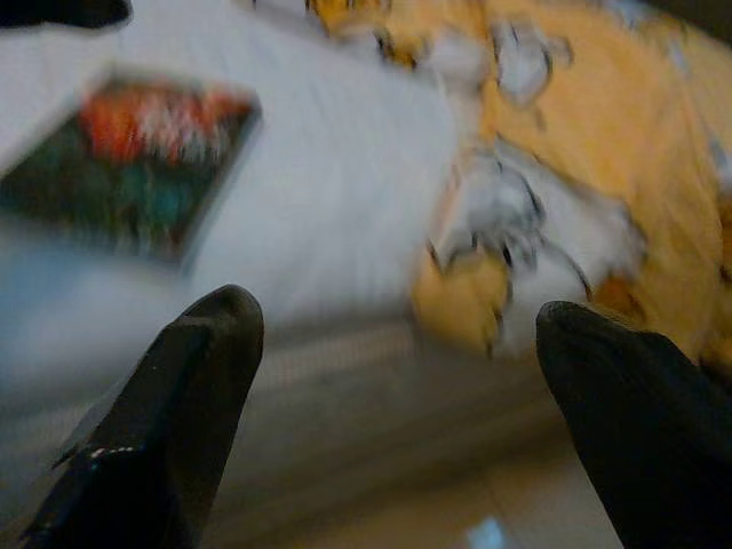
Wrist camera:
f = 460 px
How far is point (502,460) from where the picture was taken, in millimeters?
Roughly 874 mm from the viewpoint.

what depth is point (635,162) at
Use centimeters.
Depth: 43.9 cm.

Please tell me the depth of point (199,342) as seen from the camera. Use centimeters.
7.3 cm.

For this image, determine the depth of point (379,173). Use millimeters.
About 412 mm.

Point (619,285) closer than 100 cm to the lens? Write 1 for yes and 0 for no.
1

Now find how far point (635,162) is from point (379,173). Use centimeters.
Approximately 24.6 cm.

